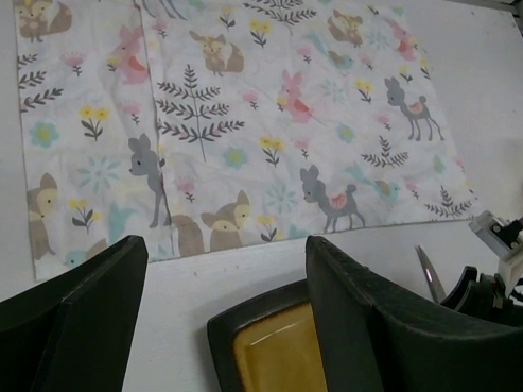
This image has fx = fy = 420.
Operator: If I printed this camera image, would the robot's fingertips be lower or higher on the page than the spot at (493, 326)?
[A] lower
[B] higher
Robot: [B] higher
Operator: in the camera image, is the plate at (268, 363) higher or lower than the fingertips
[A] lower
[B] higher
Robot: [A] lower
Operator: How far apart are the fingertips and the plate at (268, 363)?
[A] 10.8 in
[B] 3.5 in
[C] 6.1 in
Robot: [A] 10.8 in
